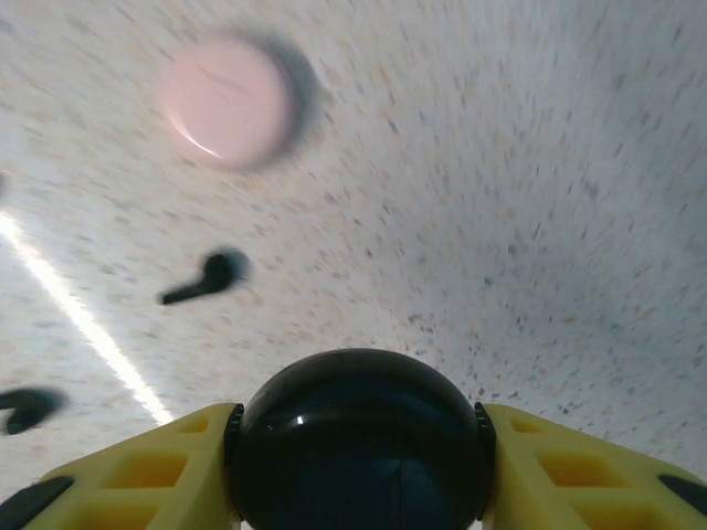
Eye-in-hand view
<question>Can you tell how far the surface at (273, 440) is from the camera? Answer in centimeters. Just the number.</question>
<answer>7.2</answer>
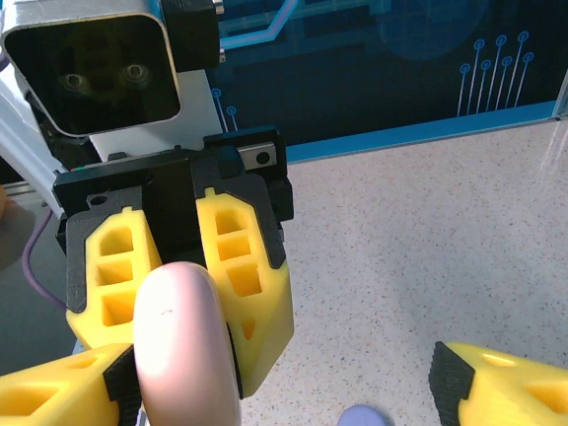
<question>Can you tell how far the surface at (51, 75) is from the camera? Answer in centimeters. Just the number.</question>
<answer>10.8</answer>
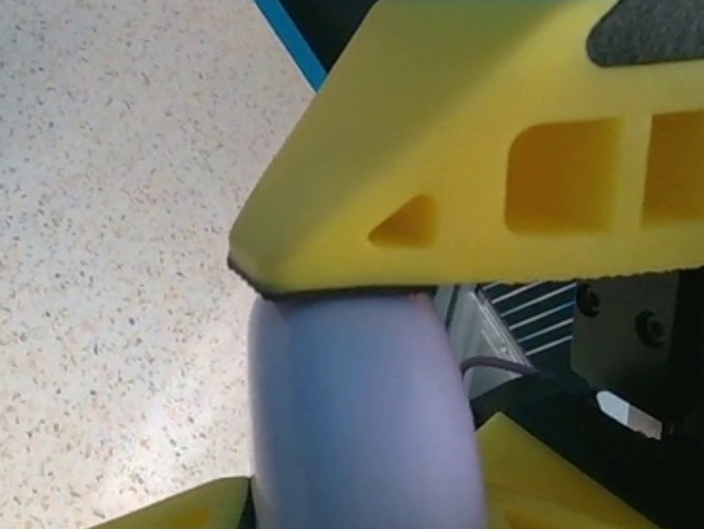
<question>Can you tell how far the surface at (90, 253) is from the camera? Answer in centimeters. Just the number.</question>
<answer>36.4</answer>
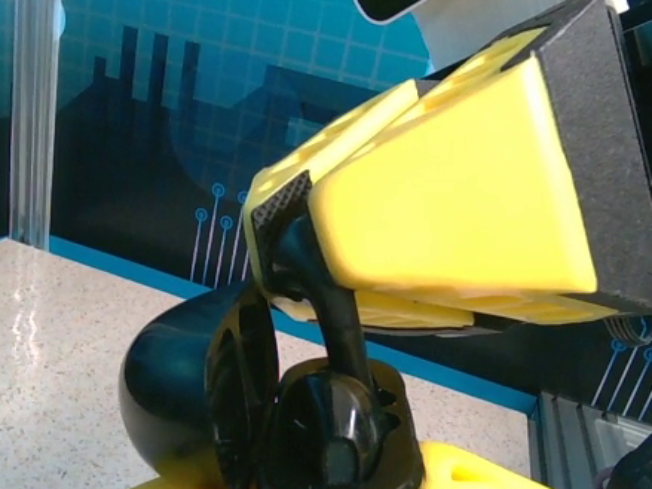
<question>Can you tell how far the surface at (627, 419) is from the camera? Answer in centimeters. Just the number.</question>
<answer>66.6</answer>
